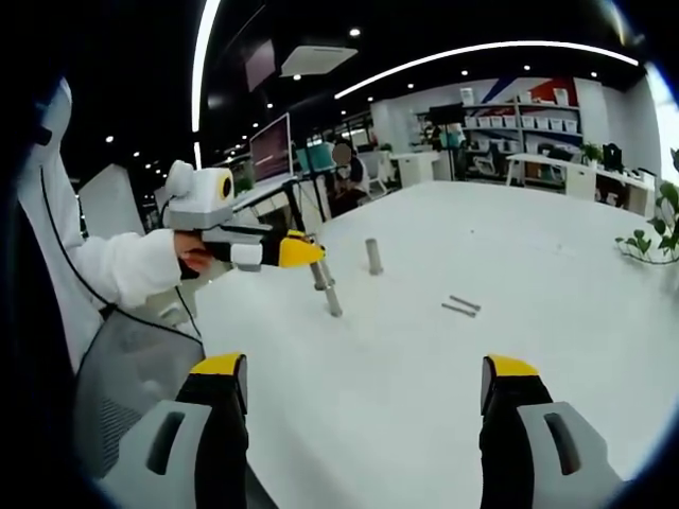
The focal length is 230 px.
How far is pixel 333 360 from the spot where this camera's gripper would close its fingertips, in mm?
145

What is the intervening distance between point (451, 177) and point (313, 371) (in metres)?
4.23

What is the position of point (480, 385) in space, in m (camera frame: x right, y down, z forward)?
(0.127, 0.127, 0.175)

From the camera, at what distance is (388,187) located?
3.57 m

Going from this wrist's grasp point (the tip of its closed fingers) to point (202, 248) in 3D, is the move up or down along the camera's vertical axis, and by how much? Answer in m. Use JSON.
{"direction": "up", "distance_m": 0.074}

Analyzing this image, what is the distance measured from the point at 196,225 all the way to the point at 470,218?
0.61 meters

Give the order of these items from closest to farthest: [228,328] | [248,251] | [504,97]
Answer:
[248,251] < [228,328] < [504,97]

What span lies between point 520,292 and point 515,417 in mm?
273

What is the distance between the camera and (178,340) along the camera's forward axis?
26.9cm

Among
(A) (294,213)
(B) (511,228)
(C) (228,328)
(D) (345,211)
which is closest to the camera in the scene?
(C) (228,328)

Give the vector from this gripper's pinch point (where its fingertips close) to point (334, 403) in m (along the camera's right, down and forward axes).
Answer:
(-0.024, 0.087, 0.073)

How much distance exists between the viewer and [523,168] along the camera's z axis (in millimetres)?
3458

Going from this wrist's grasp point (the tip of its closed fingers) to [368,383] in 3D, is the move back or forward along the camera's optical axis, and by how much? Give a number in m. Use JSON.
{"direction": "forward", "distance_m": 0.090}

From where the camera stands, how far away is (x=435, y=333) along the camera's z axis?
0.26 m

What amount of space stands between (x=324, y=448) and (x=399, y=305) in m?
0.22

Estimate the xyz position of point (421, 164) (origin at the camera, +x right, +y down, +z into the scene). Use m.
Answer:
(1.110, -1.562, 3.339)

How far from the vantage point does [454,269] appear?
36.5 centimetres

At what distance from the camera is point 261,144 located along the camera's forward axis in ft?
2.62

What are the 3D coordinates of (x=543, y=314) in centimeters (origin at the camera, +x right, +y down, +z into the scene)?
(25.8, 7.4, 21.8)

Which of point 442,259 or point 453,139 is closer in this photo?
point 442,259

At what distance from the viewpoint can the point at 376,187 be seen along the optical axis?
270.3cm

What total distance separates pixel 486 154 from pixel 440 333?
5.75m

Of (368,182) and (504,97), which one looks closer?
(368,182)

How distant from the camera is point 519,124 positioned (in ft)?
10.54

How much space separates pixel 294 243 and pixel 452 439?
243mm

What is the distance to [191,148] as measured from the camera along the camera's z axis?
3659 mm

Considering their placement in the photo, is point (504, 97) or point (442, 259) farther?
point (504, 97)
